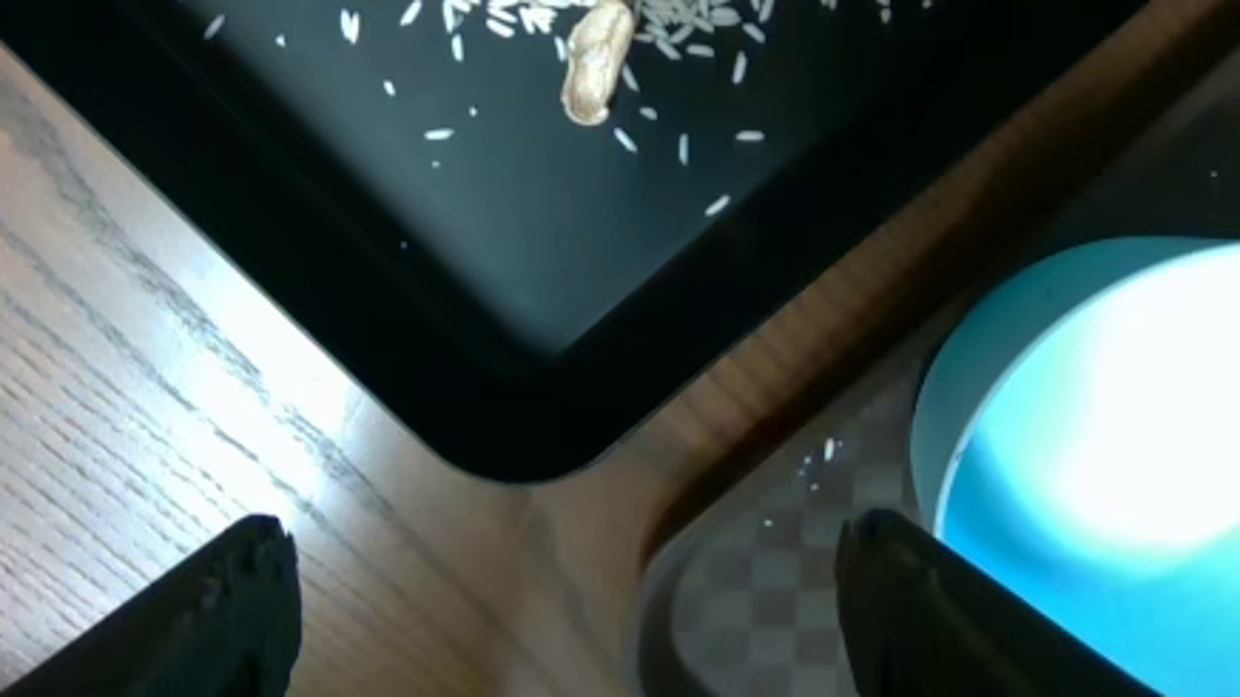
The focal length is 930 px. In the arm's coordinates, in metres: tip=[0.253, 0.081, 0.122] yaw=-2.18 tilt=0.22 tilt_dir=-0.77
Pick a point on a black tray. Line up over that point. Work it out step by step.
Black tray: at (519, 285)
Going straight down, the gripper lands at: (539, 244)
Gap right in the picture: about -0.005 m
Gap up in the picture: about -0.011 m
Picture right, in the arm's axes = (cos(yaw), sin(yaw)) = (cos(-2.18), sin(-2.18)) = (-0.572, -0.820)
Picture up, in the arm's axes = (-sin(yaw), cos(yaw)) = (0.820, -0.572)
Move = gap right * picture right + gap up * picture up = -0.005 * (-0.572, -0.820) + (-0.011) * (0.820, -0.572) = (-0.006, 0.010) m
Goal = tip + move = (0.253, 0.081) + (-0.006, 0.010) = (0.247, 0.091) m
Distance to move = sqrt((-0.006)^2 + 0.010^2) = 0.012 m
Already lined up (within 0.02 m)? 0.012 < 0.02, so yes
